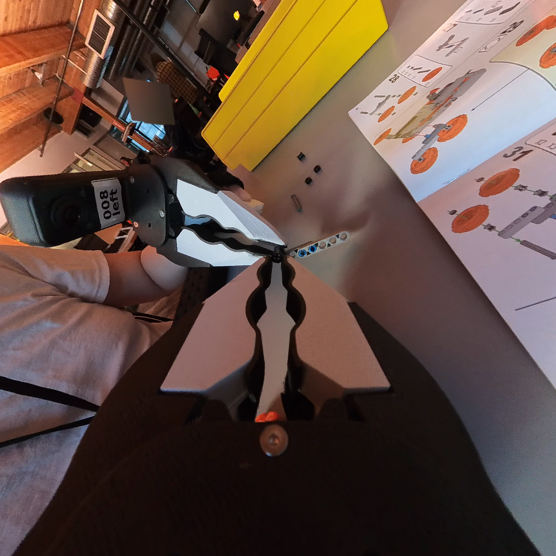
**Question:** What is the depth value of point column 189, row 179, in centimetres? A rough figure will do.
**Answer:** Somewhere near 18cm.

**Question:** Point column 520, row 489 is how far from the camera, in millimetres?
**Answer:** That's 76mm.

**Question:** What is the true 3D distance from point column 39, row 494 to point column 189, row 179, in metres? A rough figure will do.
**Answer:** Around 0.32m.

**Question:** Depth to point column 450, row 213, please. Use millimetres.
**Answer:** Roughly 127mm.

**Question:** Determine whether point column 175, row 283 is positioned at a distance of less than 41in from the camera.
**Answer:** Yes

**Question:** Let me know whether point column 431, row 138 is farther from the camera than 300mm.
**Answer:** No

